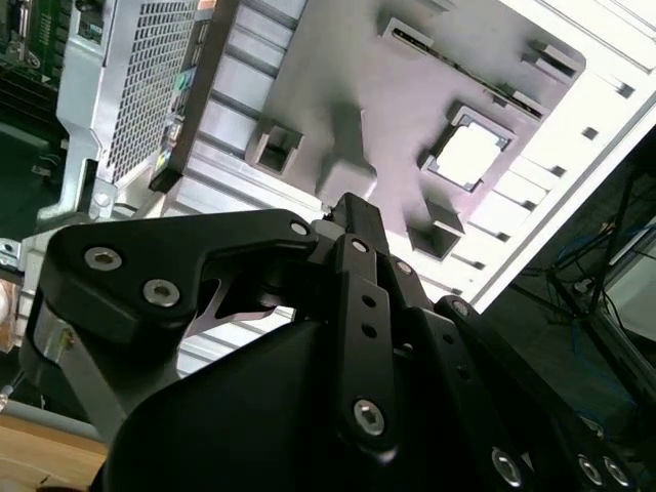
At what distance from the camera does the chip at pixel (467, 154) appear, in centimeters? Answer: 34.4
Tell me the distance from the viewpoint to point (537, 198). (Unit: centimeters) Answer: 38.6
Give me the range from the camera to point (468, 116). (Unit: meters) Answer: 0.331
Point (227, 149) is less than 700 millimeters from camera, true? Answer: Yes.
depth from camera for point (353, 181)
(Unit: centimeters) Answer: 22.8
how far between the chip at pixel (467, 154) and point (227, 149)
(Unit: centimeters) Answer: 21.4
